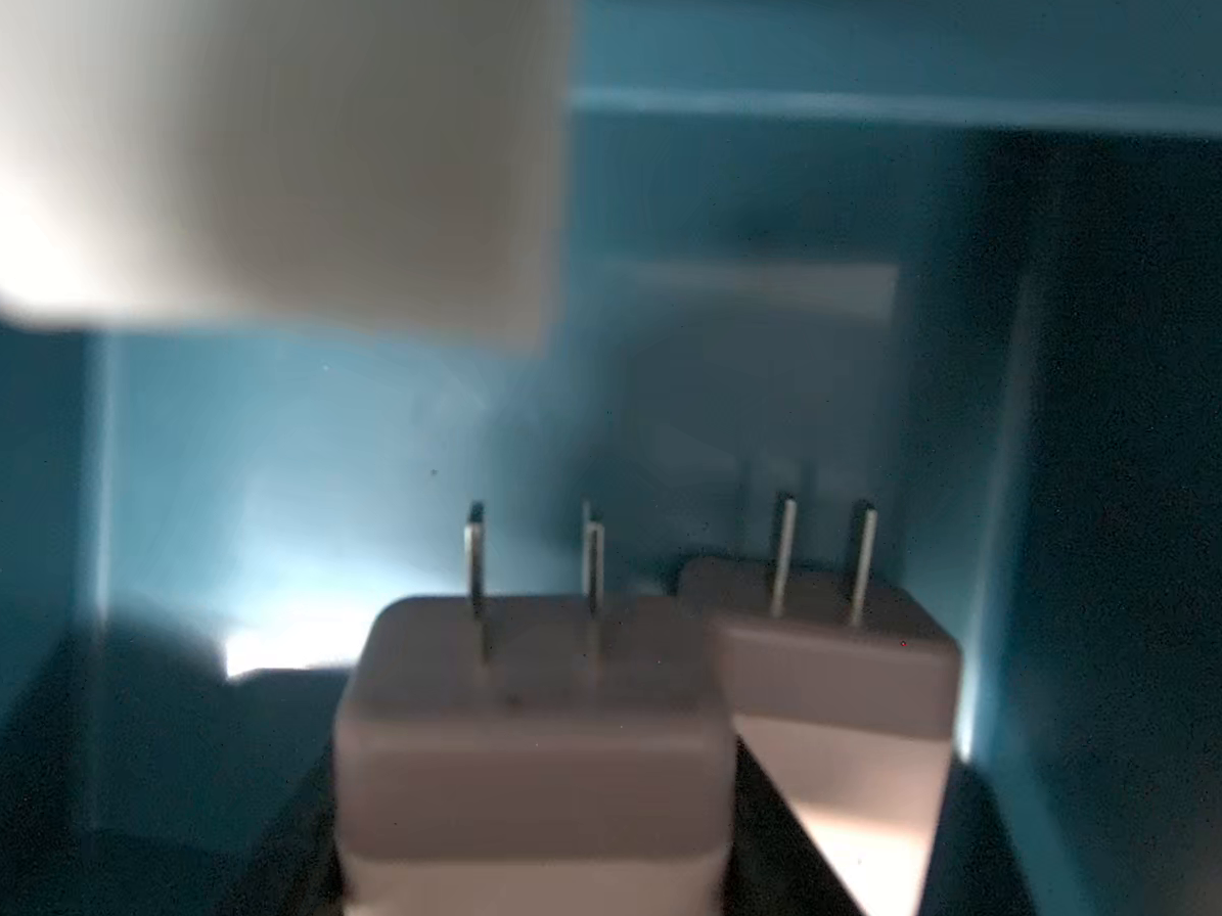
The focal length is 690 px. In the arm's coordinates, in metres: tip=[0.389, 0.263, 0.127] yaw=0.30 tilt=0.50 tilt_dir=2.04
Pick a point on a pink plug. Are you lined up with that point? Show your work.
Pink plug: pixel (523, 726)
Spot straight below the gripper: (551, 767)
Offset right in the picture: about -0.001 m
Offset up in the picture: about 0.016 m
Picture right, in the arm's axes = (cos(yaw), sin(yaw)) = (cos(0.30), sin(0.30)) = (0.955, 0.296)
Picture up, in the arm's axes = (-sin(yaw), cos(yaw)) = (-0.296, 0.955)
Move = offset right * picture right + offset up * picture up = -0.001 * (0.955, 0.296) + 0.016 * (-0.296, 0.955) = (-0.006, 0.015) m
New position = tip + move = (0.389, 0.263) + (-0.006, 0.015) = (0.383, 0.278) m
Distance to move = sqrt((-0.006)^2 + 0.015^2) = 0.016 m
Lined up (within 0.02 m)? 0.016 < 0.02, so yes
